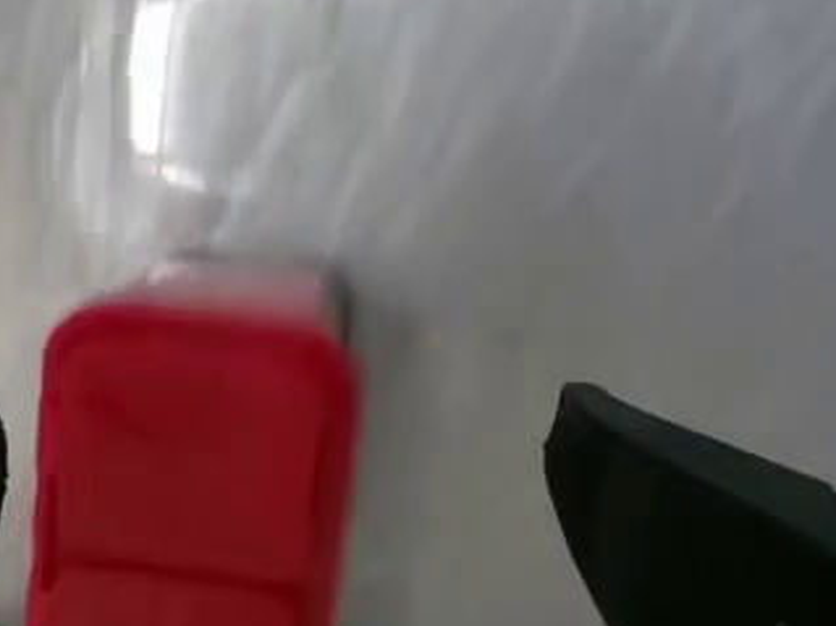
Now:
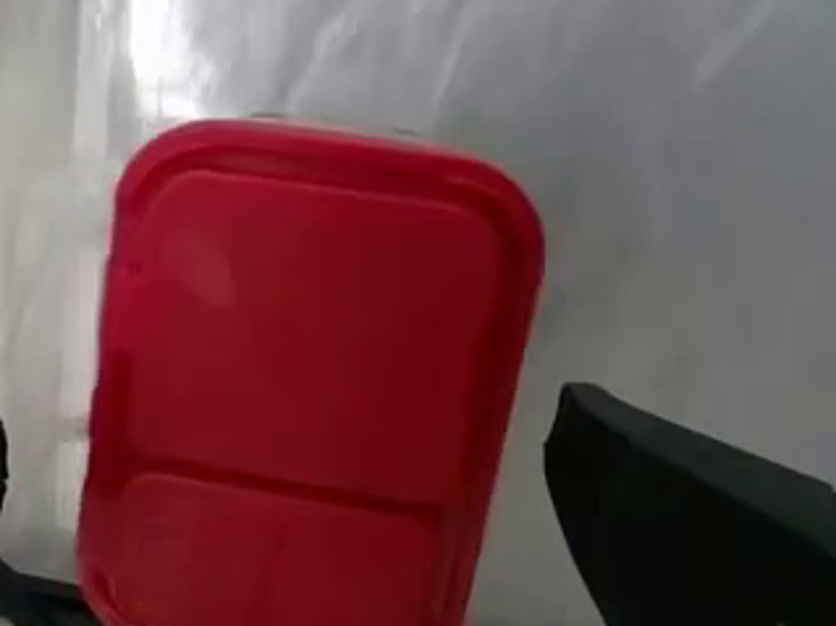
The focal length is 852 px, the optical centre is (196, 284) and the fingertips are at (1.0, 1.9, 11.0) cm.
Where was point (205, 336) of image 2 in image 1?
[114, 459]
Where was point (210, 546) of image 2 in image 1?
[124, 621]
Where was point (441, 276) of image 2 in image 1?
[280, 417]
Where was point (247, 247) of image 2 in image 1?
[141, 394]
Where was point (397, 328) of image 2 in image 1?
[250, 456]
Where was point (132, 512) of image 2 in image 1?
[62, 599]
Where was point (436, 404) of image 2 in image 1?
[283, 512]
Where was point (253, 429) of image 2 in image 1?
[149, 535]
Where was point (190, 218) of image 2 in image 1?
[99, 373]
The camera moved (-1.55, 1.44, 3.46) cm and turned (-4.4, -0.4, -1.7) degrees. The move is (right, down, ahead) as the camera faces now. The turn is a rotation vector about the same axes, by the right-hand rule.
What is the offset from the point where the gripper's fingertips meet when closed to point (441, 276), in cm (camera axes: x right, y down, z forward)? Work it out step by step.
Same point in image 1: (280, 417)
Lens distortion: small
Without the rotation = (280, 417) rotated by (4.4, 0.4, 1.7) degrees = (282, 353)
Parallax in x = 282 - 441 = -159 px
Pixels from centre = 282 - 196 = 86 px
Depth = (focal length * move right - pixels from centre * move ahead) / parallax = (852 * (-1.55) - 86 * 3.46) / (-159) = (-1320.6 - 297.56) / (-159) = -1618.16 / (-159) = 10.2 cm
Right of the camera = (x - centre x) * depth / focal length = (441 - 196) * 10.2 / 852 = 2.9 cm
Down from the camera = (y - centre y) * depth / focal length = (276 - 284) * 10.2 / 852 = -0.1 cm
Offset = (right, down, depth) - fingertips = (2.9, -0.1, 10.2) - (1.0, 1.9, 11.0) = (1.9, -2.0, -0.8) cm
Between the fingers? no
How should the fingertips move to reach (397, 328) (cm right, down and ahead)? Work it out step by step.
Same point in image 1: (250, 456)
Lens distortion: small
Without the rotation = (250, 456) rotated by (4.4, 0.4, 1.7) degrees = (251, 390)
Parallax in x = 251 - 397 = -146 px
Pixels from centre = 251 - 196 = 55 px
Depth = (focal length * move right - pixels from centre * move ahead) / parallax = (852 * (-1.55) - 55 * 3.46) / (-146) = (-1320.6 - 190.3) / (-146) = -1510.9 / (-146) = 10.3 cm
Right of the camera = (x - centre x) * depth / focal length = (397 - 196) * 10.3 / 852 = 2.4 cm
Down from the camera = (y - centre y) * depth / focal length = (328 - 284) * 10.3 / 852 = 0.5 cm
Offset = (right, down, depth) - fingertips = (2.4, 0.5, 10.3) - (1.0, 1.9, 11.0) = (1.4, -1.4, -0.7) cm
Between the fingers? maybe
